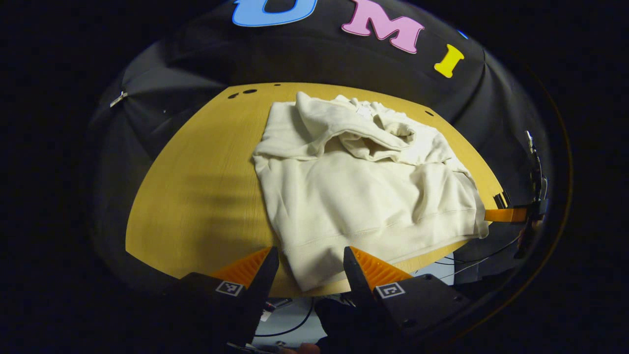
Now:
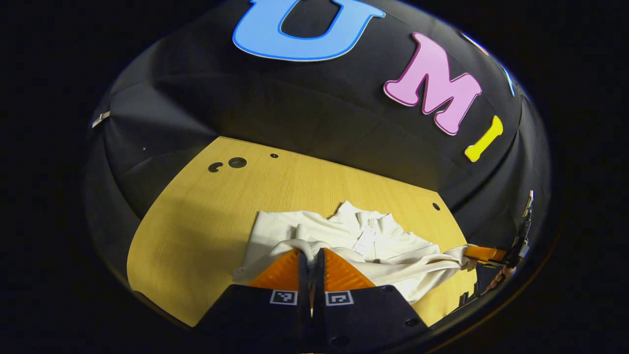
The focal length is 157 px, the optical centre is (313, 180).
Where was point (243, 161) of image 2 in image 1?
[253, 90]
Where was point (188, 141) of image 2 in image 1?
[202, 96]
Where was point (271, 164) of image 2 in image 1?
[275, 90]
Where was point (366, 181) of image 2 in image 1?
[357, 93]
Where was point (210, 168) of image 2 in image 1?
[230, 100]
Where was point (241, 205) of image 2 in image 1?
[261, 106]
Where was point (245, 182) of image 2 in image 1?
[261, 99]
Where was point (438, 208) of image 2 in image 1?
[432, 115]
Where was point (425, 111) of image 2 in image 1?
[380, 38]
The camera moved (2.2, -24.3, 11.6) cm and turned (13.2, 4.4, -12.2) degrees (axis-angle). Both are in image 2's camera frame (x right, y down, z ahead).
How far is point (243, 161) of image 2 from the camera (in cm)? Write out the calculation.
In image 1: (253, 90)
Lens distortion: too large to triangulate
Depth ~ 44.0 cm
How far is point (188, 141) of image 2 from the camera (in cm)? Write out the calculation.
In image 1: (202, 96)
Lens distortion: too large to triangulate
Depth ~ 42.1 cm
